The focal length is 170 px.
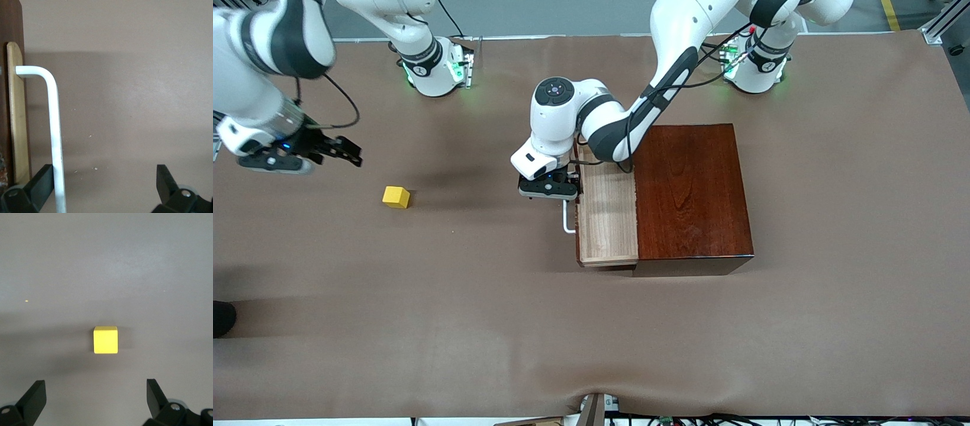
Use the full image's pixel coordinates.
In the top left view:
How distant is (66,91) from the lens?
289 millimetres

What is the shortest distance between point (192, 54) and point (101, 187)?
0.937 feet

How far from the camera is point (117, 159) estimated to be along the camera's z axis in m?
0.29

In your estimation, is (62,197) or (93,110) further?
(93,110)

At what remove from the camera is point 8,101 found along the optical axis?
0.448 ft

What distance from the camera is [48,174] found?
5.49 inches

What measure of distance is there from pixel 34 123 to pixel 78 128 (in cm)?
7.0

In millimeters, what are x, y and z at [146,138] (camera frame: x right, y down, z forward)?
(69, 55, 292)

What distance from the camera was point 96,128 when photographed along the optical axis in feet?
0.94

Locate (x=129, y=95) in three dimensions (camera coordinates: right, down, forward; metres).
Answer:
(0.040, -0.019, 0.296)

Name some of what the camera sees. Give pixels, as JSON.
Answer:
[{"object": "handle bar", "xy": [56, 133]}]

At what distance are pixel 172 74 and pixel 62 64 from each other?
19.4 centimetres

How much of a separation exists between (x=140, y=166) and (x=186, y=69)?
0.632 feet

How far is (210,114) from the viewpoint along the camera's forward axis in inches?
11.93

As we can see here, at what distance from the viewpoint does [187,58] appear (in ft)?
1.01

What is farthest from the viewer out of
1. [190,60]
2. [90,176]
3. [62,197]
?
[190,60]

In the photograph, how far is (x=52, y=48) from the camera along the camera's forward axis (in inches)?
11.48
